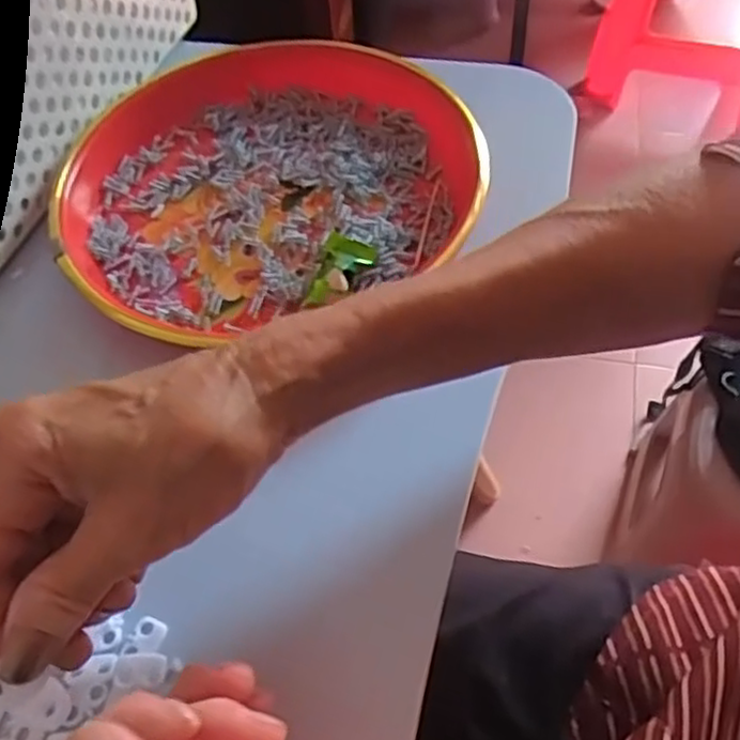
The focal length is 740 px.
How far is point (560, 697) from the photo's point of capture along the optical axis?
1.254 ft

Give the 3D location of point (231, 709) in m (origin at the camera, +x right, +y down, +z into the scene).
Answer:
(-0.040, 0.098, 0.213)

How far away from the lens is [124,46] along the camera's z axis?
0.428m

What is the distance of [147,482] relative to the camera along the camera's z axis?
20.7cm

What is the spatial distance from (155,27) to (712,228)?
35.9cm

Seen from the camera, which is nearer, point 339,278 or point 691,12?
point 339,278

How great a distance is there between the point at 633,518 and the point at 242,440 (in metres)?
0.748

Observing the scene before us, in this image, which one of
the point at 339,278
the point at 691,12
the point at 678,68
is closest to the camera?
the point at 339,278

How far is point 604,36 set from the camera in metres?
1.612

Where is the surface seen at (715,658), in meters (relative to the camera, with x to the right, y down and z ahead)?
(0.170, 0.141, 0.363)

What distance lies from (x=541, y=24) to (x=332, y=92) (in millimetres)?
1524

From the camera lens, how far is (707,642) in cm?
37.8

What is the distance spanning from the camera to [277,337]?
22.8 centimetres

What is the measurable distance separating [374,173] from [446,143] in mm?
42

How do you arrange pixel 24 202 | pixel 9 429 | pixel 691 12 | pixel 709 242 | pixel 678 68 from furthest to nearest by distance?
pixel 691 12
pixel 678 68
pixel 24 202
pixel 709 242
pixel 9 429

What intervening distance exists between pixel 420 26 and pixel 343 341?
6.174 feet

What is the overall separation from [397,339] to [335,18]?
6.257ft

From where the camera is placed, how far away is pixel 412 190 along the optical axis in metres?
0.394

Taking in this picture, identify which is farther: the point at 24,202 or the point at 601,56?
the point at 601,56

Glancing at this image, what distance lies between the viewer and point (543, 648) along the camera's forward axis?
0.393m

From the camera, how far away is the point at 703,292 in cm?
26.1

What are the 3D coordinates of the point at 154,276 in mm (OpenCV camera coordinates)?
(-108, -47, 372)

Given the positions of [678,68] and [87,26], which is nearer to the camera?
[87,26]
